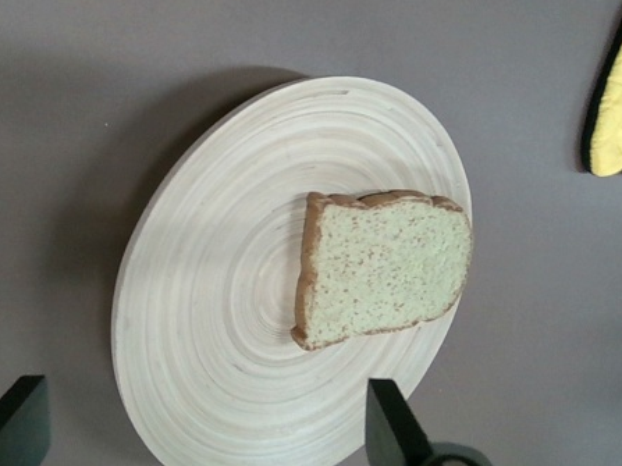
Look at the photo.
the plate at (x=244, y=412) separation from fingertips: 0.242 meters
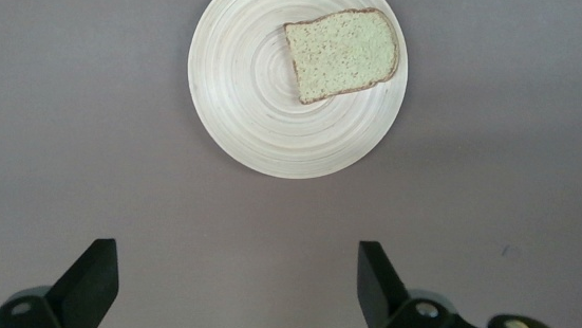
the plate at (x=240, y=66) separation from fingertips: 0.445 meters
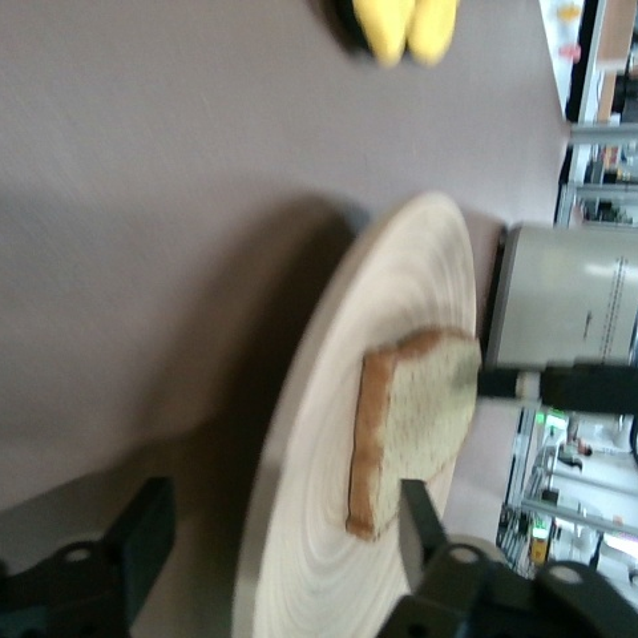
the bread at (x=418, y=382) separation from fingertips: 0.140 meters
